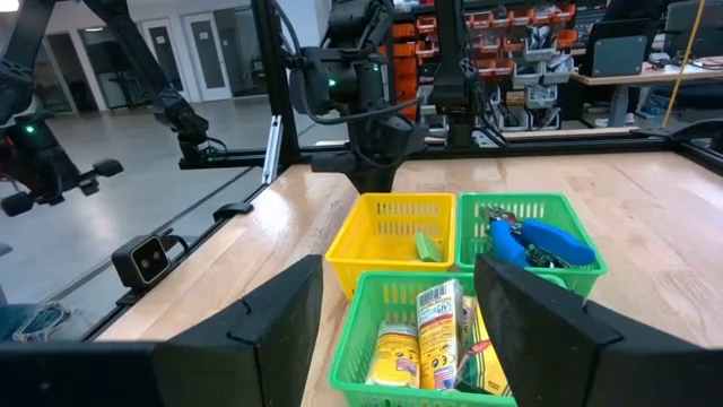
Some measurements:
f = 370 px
Question: Next, the distance between pixel x=338, y=365 and pixel x=20, y=231. I need it in centimetres.
Answer: 363cm

Question: 400cm — is pixel x=573, y=61 closer than that to the camera?
Answer: Yes

Question: What's the depth of pixel x=542, y=115 in this frame (centimetres)?
Answer: 227cm

Question: From the camera's point of view, is pixel x=20, y=231 or pixel x=338, y=365 farther away?
Answer: Pixel x=20, y=231

Question: I want the depth gap: how far behind pixel x=454, y=224 is pixel x=97, y=287 (centimetres)?
Answer: 164cm

Question: what is distance of pixel x=132, y=190 to the camera
I need it in centimetres.
Answer: 337cm

